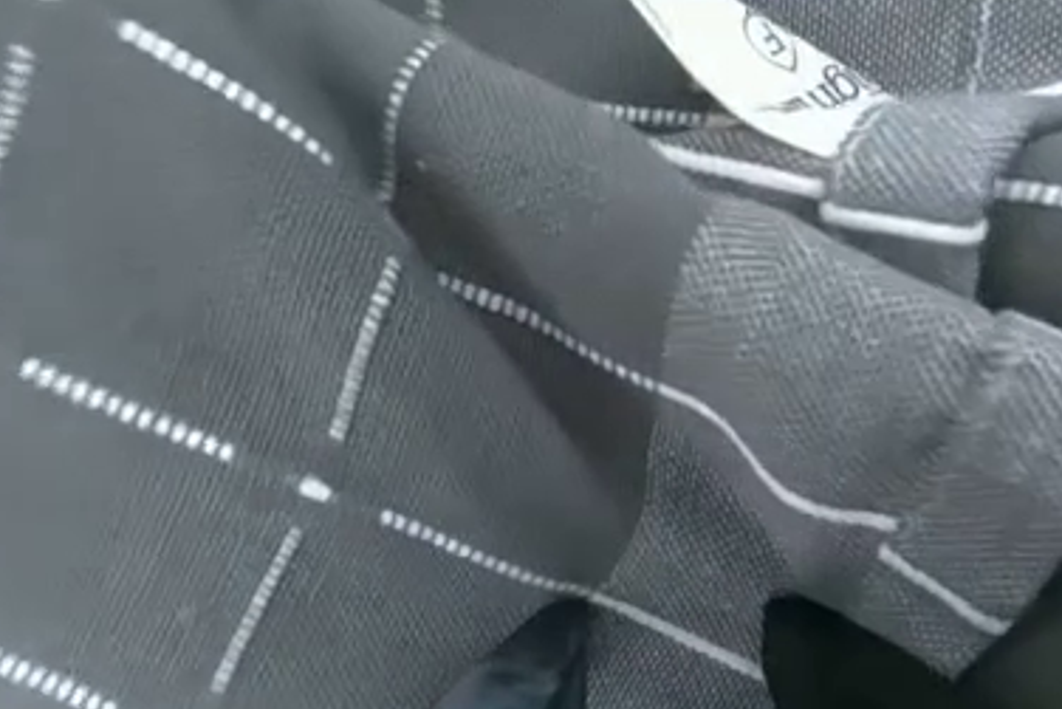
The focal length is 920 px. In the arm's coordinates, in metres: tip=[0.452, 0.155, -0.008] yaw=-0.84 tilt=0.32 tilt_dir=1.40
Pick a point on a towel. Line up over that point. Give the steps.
Towel: at (667, 605)
Going straight down, the gripper lands at: (692, 633)
Gap right in the image ≈ -0.002 m
Gap up in the image ≈ 0.003 m
Image right, in the arm's axes = (cos(yaw), sin(yaw)) = (cos(-0.84), sin(-0.84)) = (0.667, -0.745)
Image up, in the arm's axes = (-sin(yaw), cos(yaw)) = (0.745, 0.667)
Move = gap right × image right + gap up × image up = -0.002 × (0.667, -0.745) + 0.003 × (0.745, 0.667) = (0.001, 0.003) m
New position = tip + move = (0.452, 0.155) + (0.001, 0.003) = (0.453, 0.158) m
Length of the move = √(0.001² + 0.003²) = 0.003 m
Already lined up (within 0.02 m)? 0.003 < 0.02, so yes
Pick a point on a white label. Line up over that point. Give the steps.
White label: at (766, 72)
Going straight down, the gripper lands at: (692, 633)
Gap right in the image ≈ 0.008 m
Gap up in the image ≈ 0.064 m
Image right, in the arm's axes = (cos(yaw), sin(yaw)) = (cos(-0.84), sin(-0.84)) = (0.667, -0.745)
Image up, in the arm's axes = (-sin(yaw), cos(yaw)) = (0.745, 0.667)
Move = gap right × image right + gap up × image up = 0.008 × (0.667, -0.745) + 0.064 × (0.745, 0.667) = (0.053, 0.037) m
New position = tip + move = (0.452, 0.155) + (0.053, 0.037) = (0.505, 0.192) m
Length of the move = √(0.053² + 0.037²) = 0.065 m
Already lined up (within 0.02 m)? 0.065 ≥ 0.02, so no
